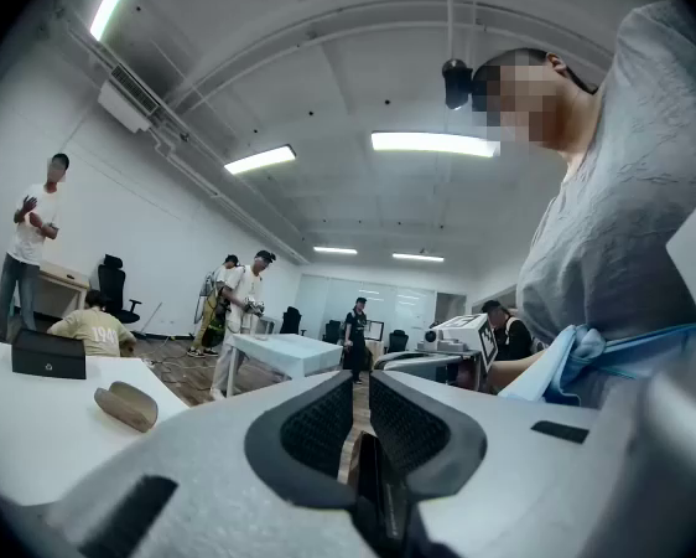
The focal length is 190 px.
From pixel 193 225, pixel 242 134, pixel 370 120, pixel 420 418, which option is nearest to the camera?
pixel 420 418

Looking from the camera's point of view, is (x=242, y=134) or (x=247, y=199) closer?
(x=242, y=134)

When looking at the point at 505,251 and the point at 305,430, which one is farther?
the point at 505,251

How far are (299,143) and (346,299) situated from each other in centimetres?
396.8

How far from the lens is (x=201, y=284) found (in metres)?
3.19

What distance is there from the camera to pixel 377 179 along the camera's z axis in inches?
122.53

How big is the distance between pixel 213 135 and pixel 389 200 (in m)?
3.51

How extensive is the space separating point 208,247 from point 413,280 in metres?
4.94

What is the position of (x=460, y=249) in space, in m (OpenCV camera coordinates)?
(3.198, -0.841, 4.802)

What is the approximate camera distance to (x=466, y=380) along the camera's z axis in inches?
7.12

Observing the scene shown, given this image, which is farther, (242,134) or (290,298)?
(290,298)

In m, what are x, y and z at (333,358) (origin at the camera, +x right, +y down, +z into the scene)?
(-0.176, 0.954, 2.134)

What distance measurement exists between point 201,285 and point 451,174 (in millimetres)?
4960

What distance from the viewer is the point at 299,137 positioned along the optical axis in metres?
2.46

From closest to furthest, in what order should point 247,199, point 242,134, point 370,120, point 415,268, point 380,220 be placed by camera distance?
point 370,120 → point 242,134 → point 247,199 → point 380,220 → point 415,268

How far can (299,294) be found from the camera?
580.8 centimetres

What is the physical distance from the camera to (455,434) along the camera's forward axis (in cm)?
4.3

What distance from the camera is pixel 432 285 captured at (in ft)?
15.82

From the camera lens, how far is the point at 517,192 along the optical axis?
2.40 metres

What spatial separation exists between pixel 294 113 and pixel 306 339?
3.13m

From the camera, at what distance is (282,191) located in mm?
3928

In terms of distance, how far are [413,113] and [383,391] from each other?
281.2 cm

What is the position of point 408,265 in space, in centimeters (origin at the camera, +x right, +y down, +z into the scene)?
(170.8, -37.4, 515.5)
